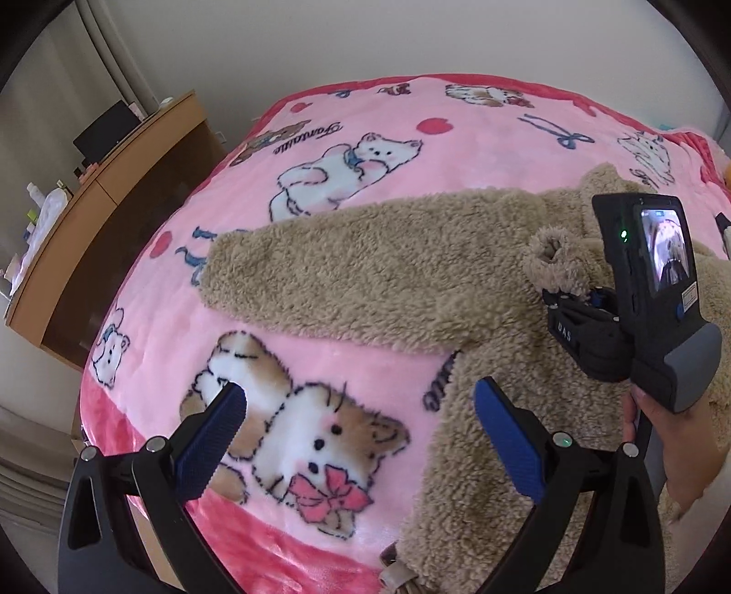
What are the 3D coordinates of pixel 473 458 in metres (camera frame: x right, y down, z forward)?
(0.088, 0.119, 0.188)

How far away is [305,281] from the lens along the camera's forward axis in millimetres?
320

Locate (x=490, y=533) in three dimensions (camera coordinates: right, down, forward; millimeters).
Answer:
(98, 173, 147)

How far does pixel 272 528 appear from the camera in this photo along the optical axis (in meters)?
0.211

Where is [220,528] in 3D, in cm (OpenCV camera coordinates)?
(-16.0, 25.1, 21.4)

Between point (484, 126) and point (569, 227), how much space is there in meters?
0.338

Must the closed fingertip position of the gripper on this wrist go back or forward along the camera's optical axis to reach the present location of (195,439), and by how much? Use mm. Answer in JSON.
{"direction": "back", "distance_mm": 56}

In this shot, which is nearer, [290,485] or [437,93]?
[290,485]

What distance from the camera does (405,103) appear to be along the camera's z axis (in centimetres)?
57.2

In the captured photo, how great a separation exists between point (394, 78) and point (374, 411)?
94.1cm

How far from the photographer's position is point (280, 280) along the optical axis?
331 millimetres

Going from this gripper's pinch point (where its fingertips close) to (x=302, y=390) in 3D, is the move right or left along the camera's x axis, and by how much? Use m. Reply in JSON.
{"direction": "left", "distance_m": 0.061}

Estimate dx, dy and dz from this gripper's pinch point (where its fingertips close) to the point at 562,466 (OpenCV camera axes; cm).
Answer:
(5.8, 1.1, -7.4)

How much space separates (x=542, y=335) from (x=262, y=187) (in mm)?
525

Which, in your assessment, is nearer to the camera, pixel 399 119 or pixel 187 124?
pixel 399 119

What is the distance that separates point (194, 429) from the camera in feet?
0.261

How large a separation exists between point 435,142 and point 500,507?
55.3 cm

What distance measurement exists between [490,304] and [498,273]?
1.50 inches

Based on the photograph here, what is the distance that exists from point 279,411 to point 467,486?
0.651 ft

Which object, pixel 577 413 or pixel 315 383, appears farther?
pixel 315 383

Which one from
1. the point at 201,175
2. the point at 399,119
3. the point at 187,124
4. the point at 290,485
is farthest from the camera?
the point at 201,175

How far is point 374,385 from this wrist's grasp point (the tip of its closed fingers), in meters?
0.144

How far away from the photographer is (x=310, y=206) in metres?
0.429

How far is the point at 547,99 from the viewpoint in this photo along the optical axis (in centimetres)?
51.5

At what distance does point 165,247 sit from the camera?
48.8 centimetres

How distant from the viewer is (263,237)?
36.3cm

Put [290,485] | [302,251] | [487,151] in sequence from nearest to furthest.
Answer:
[290,485]
[302,251]
[487,151]
